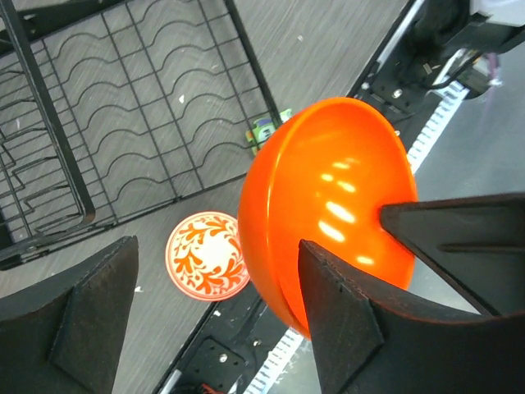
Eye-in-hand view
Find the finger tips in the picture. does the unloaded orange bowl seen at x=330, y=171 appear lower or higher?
higher
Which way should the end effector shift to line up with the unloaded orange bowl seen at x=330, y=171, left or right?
right
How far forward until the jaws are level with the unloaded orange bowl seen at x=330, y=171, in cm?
5.5
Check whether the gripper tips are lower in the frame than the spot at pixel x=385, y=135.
yes
